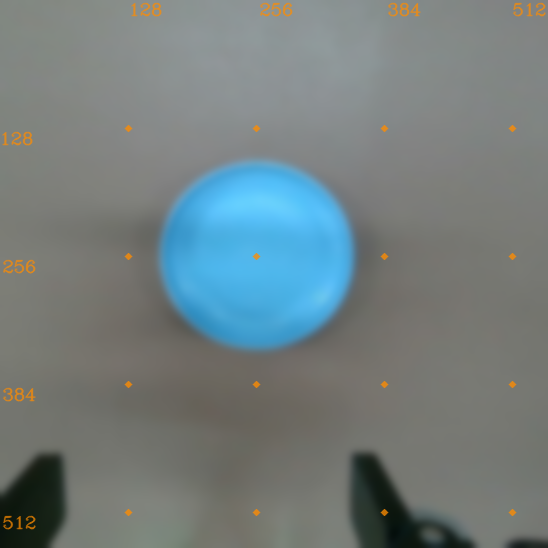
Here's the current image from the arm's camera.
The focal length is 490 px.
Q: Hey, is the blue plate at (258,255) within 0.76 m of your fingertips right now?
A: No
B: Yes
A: B
